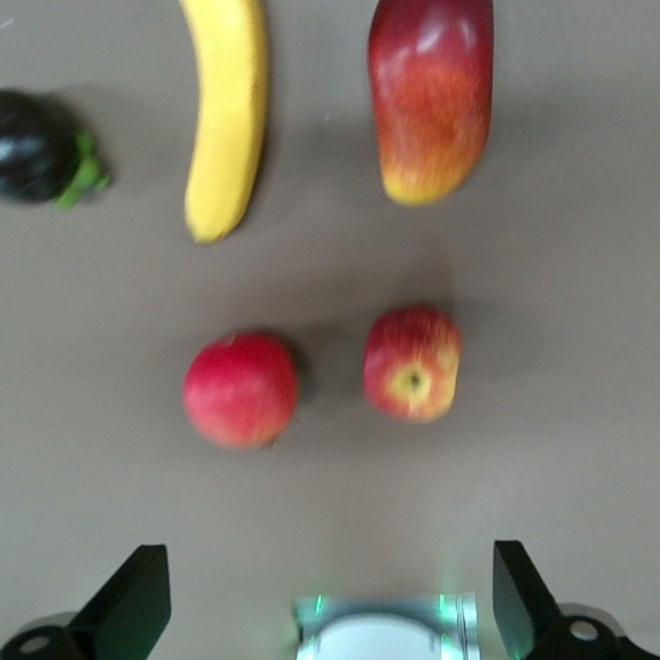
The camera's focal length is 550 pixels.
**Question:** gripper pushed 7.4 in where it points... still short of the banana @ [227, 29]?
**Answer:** no

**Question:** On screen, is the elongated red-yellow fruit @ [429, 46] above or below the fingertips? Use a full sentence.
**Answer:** In the picture, the elongated red-yellow fruit @ [429, 46] is above the fingertips.

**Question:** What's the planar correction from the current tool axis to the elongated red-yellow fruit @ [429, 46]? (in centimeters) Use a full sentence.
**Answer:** Move the gripper 3.8 cm to the right and 19.2 cm up.

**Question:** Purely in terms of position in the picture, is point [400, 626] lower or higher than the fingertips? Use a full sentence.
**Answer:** Point [400, 626] is lower in the picture.

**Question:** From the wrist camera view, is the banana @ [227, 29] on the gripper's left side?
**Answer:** yes

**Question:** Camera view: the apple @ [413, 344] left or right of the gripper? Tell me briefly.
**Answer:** The apple @ [413, 344] lies to the gripper's right.

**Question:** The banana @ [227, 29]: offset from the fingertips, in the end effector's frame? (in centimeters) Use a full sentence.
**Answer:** Go 6.1 cm to the left, 21.1 cm up and 12.7 cm forward.

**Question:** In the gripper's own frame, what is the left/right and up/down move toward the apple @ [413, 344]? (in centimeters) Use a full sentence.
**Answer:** Move the gripper 3.8 cm to the right and 4.8 cm up.

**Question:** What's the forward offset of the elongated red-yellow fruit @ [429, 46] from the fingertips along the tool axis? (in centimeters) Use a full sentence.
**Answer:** The approach depth from the fingertips to the elongated red-yellow fruit @ [429, 46] is about 10.5 cm.

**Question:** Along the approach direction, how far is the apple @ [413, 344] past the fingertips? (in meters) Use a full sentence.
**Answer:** The axial distance from the jaws to the apple @ [413, 344] is 0.185 m.

